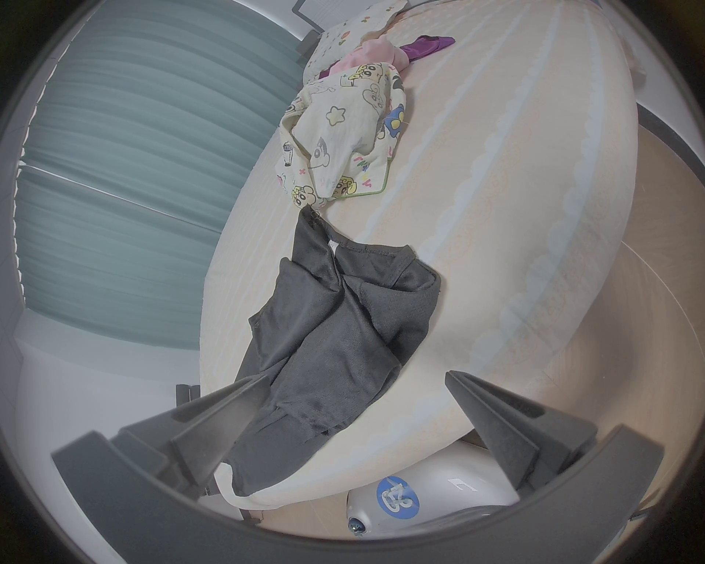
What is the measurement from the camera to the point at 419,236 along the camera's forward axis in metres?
0.153

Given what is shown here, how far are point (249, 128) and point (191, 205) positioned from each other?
74.2 cm

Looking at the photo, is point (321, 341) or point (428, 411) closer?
point (428, 411)

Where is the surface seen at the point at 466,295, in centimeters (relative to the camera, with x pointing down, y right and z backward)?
(0.8, 7.7, -11.7)

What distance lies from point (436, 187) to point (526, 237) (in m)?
0.087

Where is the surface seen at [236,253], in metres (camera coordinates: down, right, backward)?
(-0.098, -0.397, -0.586)

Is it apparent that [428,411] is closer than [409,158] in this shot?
Yes

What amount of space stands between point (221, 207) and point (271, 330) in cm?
155.4

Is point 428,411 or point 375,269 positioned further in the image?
point 375,269

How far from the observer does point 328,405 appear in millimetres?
150

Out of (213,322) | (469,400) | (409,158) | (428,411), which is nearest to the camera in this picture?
(469,400)

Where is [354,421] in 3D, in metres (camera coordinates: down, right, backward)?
(0.124, 0.002, -0.148)

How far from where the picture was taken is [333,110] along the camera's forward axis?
161 millimetres

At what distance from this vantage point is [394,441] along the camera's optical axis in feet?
0.405

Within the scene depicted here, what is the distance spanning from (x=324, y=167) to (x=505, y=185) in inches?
7.19

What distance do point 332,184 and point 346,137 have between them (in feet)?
0.179

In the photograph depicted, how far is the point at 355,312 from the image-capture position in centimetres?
16.2

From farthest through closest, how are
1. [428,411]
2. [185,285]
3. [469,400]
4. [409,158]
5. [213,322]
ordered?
[185,285] > [213,322] > [409,158] > [428,411] > [469,400]

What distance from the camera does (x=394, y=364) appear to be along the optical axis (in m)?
0.122

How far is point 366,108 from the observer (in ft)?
0.535

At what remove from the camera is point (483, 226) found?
117 millimetres

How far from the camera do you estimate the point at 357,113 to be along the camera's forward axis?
6.47 inches

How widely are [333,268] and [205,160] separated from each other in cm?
159.9
